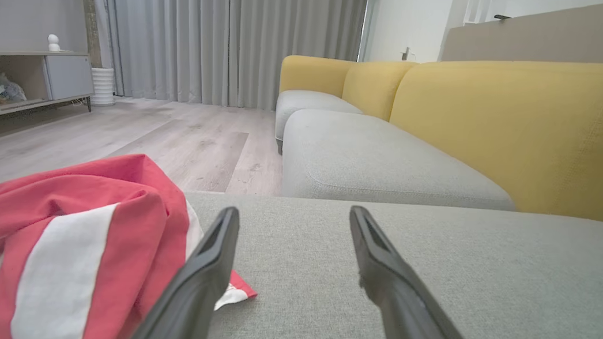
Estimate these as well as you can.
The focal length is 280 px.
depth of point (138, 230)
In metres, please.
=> 0.18
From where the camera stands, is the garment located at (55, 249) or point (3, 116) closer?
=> garment located at (55, 249)
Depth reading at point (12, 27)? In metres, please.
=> 2.01
